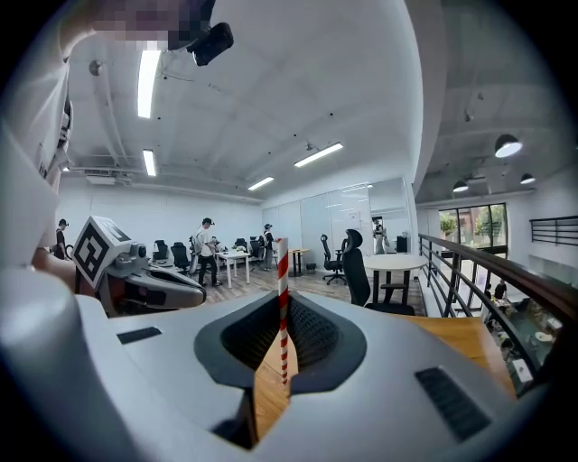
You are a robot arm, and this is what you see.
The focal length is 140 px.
**Which is at less depth: the spot at (386, 277) or the spot at (199, 219)?**
The spot at (386, 277).

**How far away from the viewer does the spot at (353, 191) sit?**
Approx. 3.44 meters.

**Need depth of the spot at (242, 172) from the camera.**
Approx. 5.05 meters.

**When you look at this photo, can you tell me which of the two, the spot at (272, 210) or the spot at (303, 152), is positioned farther away from the camera that took it?**
The spot at (272, 210).

**Let me know the depth of the spot at (277, 166).**
Approx. 4.54 meters.

